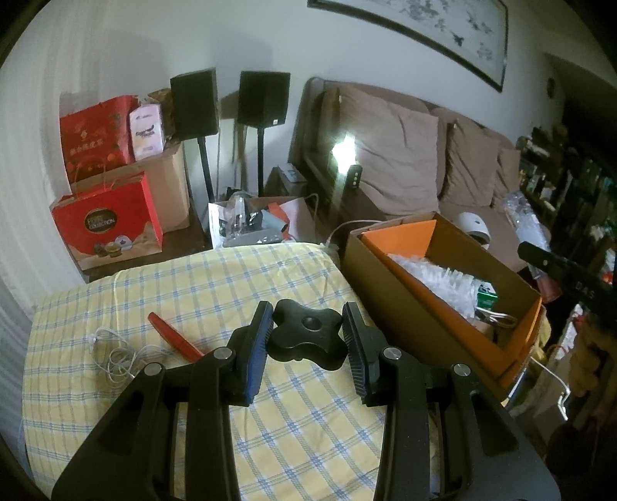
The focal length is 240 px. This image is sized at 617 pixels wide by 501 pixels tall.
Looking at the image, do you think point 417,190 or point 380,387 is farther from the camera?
point 417,190

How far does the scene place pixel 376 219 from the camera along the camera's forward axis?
0.578 metres

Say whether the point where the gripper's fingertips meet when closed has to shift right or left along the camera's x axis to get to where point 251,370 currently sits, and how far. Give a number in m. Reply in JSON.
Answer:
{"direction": "left", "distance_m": 0.019}

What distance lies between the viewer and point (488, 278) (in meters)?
0.374

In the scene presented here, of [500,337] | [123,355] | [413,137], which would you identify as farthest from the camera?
[413,137]

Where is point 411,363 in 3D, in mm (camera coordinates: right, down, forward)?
(37, 41, 71)

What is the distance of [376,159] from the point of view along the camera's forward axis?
838mm

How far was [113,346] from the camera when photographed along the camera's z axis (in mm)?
225

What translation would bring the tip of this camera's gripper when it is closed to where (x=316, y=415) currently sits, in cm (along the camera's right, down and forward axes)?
(1.1, 14.4, 7.8)

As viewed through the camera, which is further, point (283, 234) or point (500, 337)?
point (283, 234)

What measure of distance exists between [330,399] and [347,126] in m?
0.878

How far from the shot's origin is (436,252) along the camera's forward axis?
48.7 cm

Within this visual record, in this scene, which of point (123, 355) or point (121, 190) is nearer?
point (123, 355)

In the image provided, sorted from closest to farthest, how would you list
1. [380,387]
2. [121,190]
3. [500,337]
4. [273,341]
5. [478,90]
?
1. [380,387]
2. [273,341]
3. [500,337]
4. [121,190]
5. [478,90]

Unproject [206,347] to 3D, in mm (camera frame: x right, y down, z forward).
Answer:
(-124, 123, 259)

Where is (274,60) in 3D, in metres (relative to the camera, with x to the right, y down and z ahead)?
(-0.139, -0.804, 0.783)

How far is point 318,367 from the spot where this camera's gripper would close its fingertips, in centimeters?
16.5

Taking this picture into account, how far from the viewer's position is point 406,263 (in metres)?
0.342

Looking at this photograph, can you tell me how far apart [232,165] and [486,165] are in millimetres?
1454

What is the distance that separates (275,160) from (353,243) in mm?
863

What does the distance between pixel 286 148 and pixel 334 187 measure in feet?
1.747

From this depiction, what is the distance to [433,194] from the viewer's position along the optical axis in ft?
3.252

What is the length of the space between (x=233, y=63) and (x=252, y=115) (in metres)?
0.305

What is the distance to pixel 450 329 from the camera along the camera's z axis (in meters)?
0.233

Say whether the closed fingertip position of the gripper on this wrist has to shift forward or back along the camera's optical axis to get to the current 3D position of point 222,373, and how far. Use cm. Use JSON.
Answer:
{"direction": "back", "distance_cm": 6.2}

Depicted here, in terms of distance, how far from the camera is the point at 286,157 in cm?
110.0

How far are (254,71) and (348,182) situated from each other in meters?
0.538
